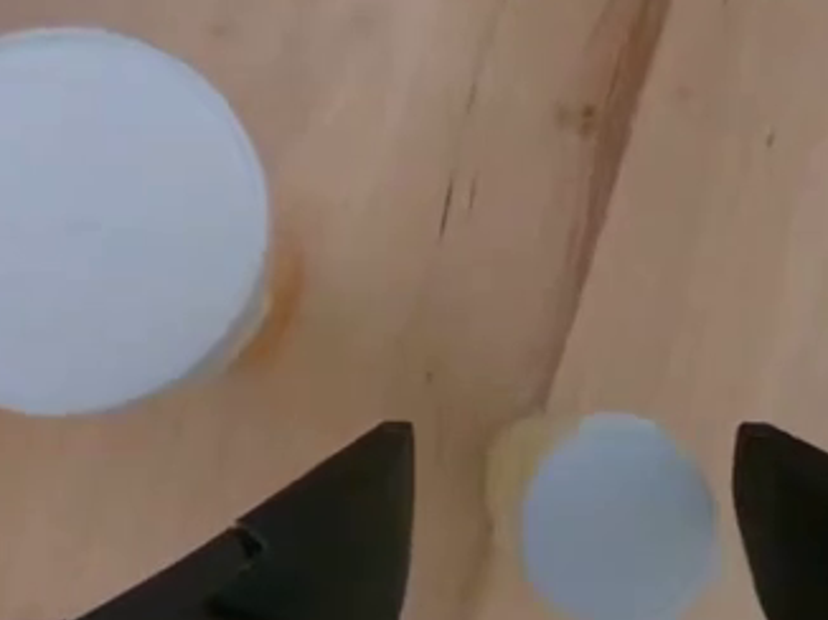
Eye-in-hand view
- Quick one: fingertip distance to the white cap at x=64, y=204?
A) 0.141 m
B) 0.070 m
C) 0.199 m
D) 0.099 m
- B) 0.070 m
